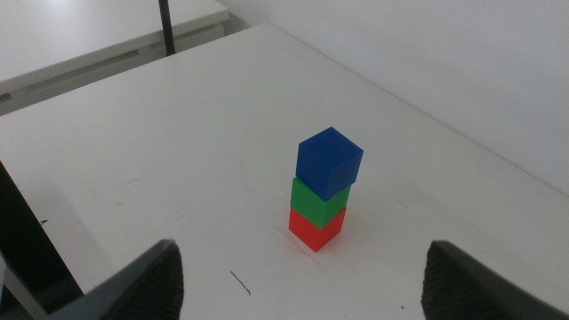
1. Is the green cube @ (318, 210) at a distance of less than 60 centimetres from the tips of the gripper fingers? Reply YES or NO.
YES
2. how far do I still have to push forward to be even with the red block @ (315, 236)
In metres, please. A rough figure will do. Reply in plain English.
Counting only the direction the gripper points, the red block @ (315, 236) is ahead of the jaw tips by 0.33 metres.
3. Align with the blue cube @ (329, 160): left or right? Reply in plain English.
The blue cube @ (329, 160) is positioned to the gripper's right.
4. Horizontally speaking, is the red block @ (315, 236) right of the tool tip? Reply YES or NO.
YES
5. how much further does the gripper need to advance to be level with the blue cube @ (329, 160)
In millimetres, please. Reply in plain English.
The gripper's remaining advance to be level with the blue cube @ (329, 160) is 292 millimetres.
